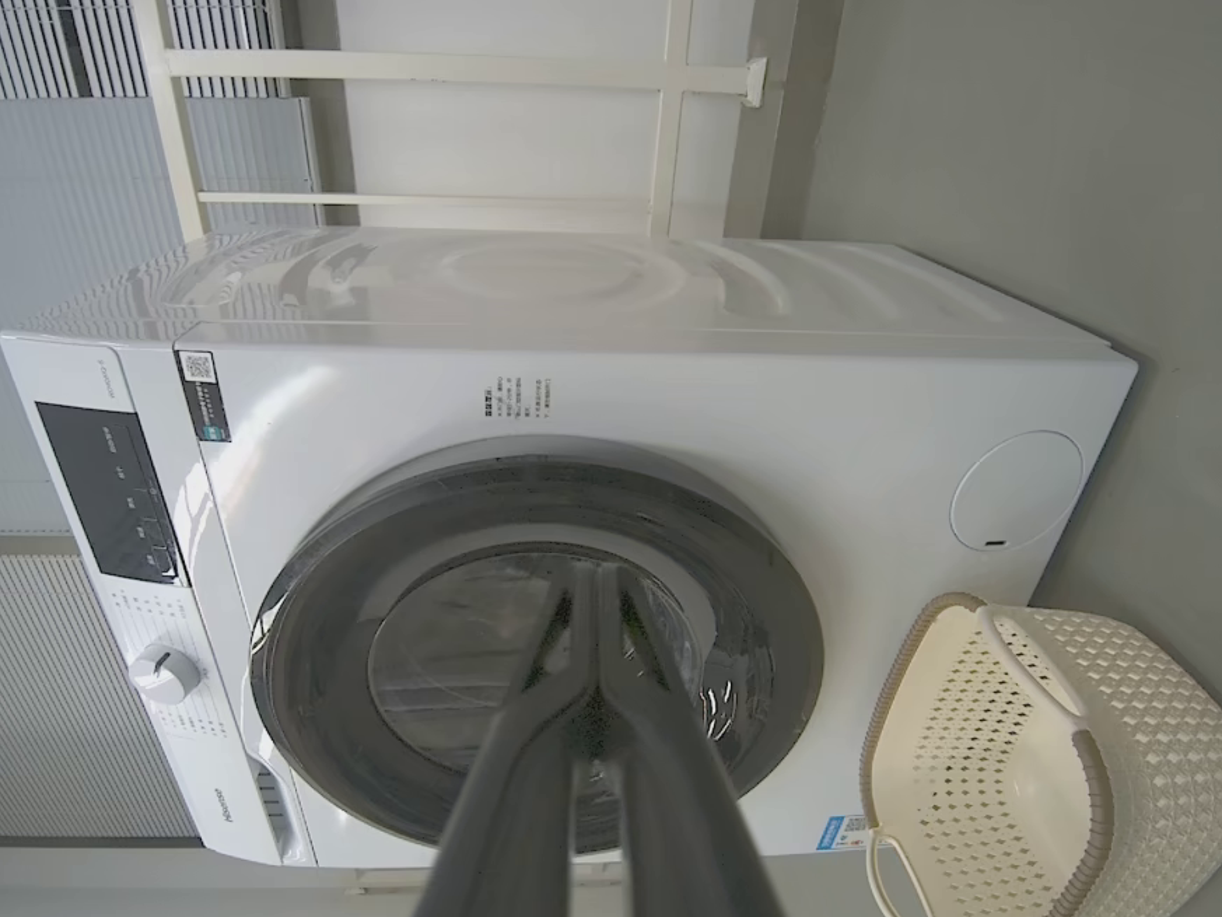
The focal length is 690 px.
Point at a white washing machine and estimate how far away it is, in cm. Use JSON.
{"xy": [368, 419], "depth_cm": 45.0}
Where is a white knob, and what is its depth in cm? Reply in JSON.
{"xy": [163, 671], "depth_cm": 53.8}
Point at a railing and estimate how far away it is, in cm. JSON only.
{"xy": [666, 76], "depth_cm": 104.5}
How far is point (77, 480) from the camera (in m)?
0.472
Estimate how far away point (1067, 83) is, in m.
0.541
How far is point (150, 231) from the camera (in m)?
1.089
